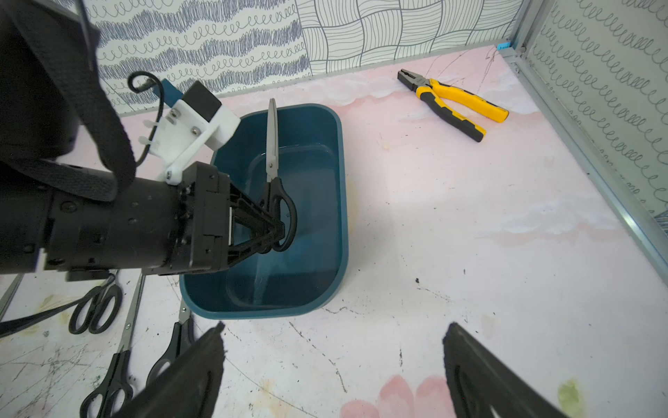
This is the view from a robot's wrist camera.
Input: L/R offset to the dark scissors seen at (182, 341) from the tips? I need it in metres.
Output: Looks like 0.162 m to the left.
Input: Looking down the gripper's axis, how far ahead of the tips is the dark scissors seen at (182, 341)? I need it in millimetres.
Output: 100 mm or so.
